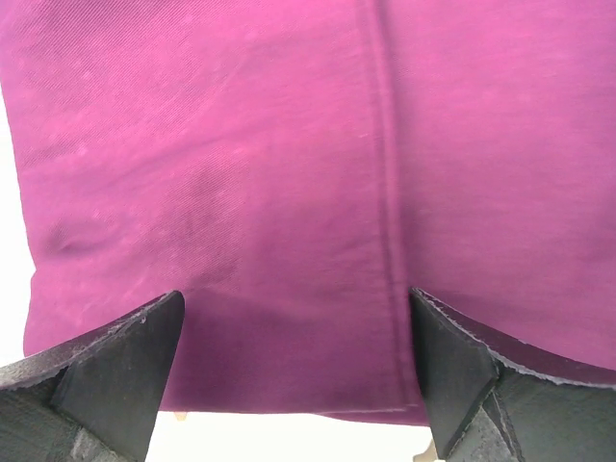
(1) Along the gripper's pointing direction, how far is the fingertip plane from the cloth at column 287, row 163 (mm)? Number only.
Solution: 34
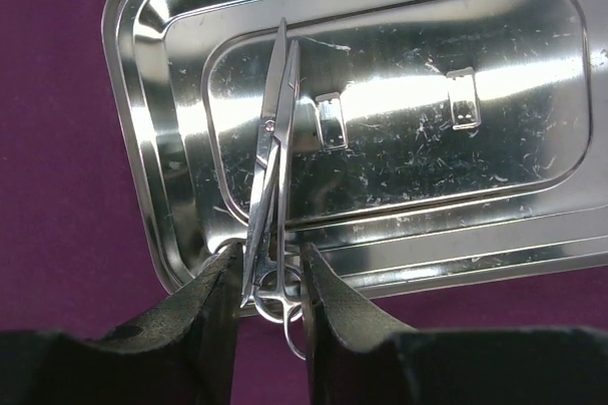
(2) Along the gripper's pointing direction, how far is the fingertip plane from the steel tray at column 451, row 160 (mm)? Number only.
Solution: 45
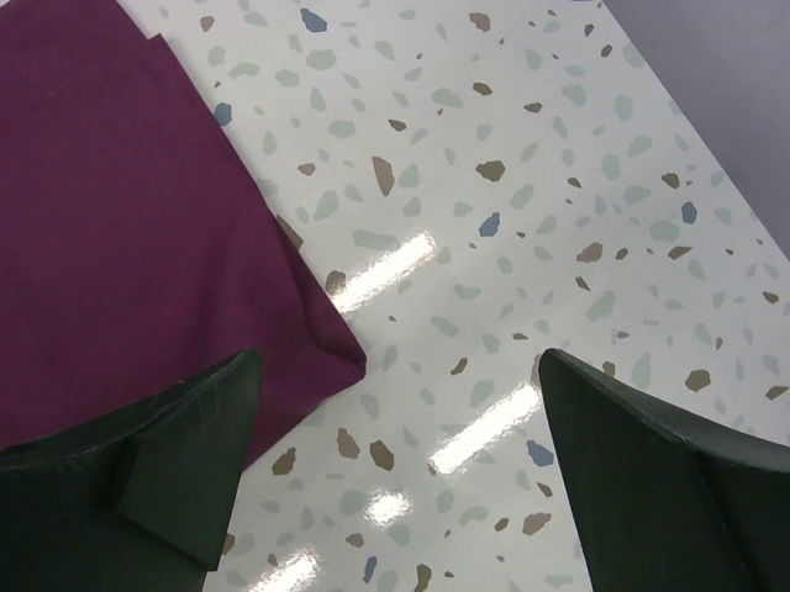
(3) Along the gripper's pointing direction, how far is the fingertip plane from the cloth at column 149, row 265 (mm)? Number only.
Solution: 129
